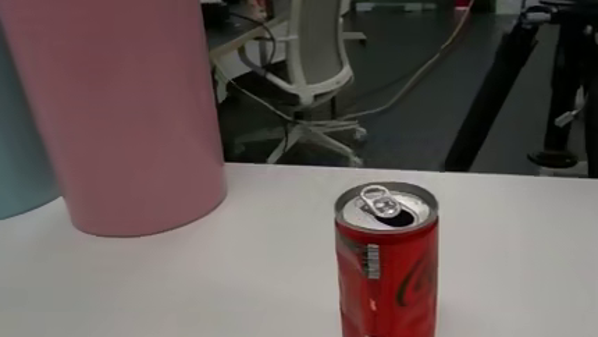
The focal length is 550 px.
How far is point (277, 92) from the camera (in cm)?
246.7
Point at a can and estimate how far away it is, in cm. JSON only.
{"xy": [385, 248], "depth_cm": 25.7}
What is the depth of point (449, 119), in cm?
324.0
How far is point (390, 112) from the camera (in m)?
3.407
